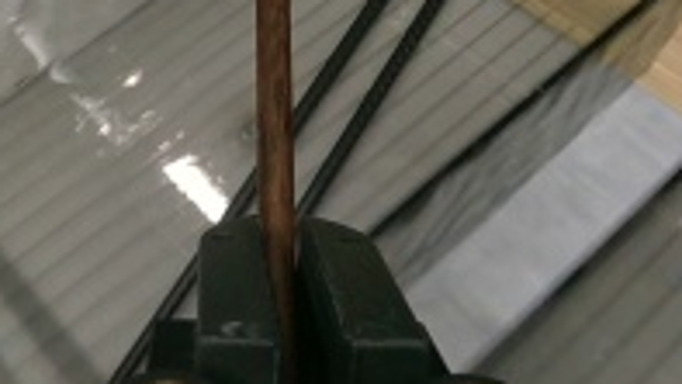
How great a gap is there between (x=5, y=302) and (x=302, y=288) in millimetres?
170

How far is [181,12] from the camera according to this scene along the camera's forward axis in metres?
0.288

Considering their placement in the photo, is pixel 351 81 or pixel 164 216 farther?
pixel 351 81

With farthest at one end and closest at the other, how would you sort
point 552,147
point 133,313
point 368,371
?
point 552,147, point 133,313, point 368,371

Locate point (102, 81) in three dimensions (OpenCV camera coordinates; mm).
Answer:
(-88, -41, 270)

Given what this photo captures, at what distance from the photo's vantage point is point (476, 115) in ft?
0.902

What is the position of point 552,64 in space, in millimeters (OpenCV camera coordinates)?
(73, -45, 288)

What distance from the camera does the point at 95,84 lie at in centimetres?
26.9

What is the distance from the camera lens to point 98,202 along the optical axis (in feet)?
0.808

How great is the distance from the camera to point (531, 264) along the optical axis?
24.7 centimetres

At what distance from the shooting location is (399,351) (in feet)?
0.242

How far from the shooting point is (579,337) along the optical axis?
0.236 m

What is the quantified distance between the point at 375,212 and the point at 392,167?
18 millimetres

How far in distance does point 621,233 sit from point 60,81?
19.9 cm

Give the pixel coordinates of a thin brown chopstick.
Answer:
(271, 15)

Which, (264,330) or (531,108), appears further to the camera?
(531,108)

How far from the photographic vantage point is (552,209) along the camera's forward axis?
258mm

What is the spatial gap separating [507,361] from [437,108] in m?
0.092
